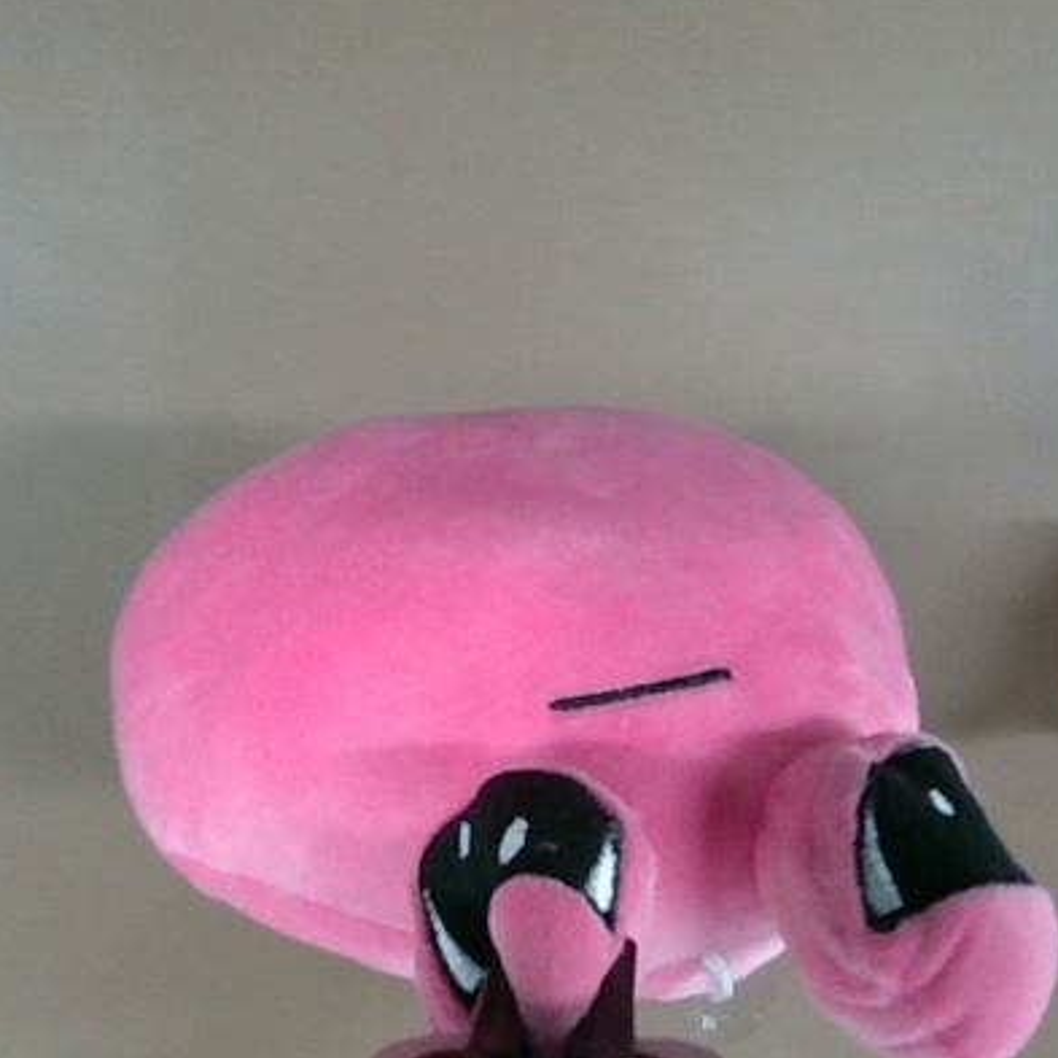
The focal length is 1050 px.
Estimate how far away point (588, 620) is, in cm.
18.9
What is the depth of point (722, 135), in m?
0.454
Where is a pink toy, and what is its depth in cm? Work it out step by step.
Position in the image: (526, 690)
Edge pixels: (116, 706), (947, 750)
Apparent size = √((947 − 116)² + (750 − 706)²) = 832 px
True size ≈ 14.6 cm
Distance from the camera = focal length × true size / apparent size = 1050 × 14.6 / 832 = 18.4 cm
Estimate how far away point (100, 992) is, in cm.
49.0
